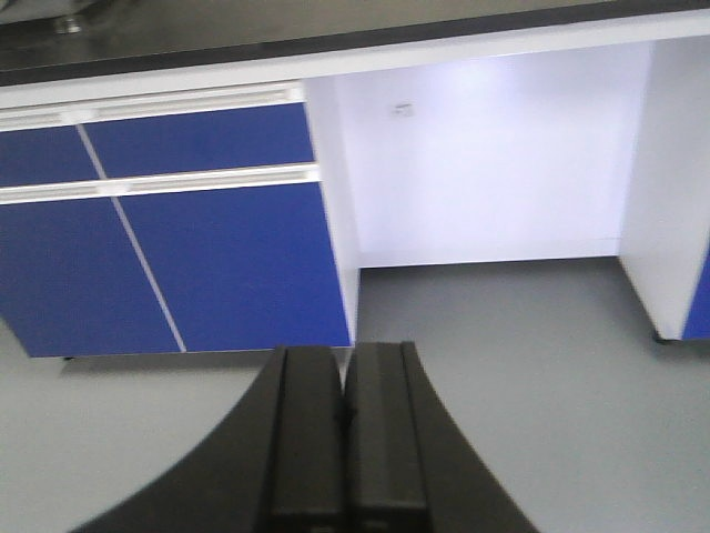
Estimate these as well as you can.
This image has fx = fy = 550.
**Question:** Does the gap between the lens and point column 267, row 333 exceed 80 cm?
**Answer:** Yes

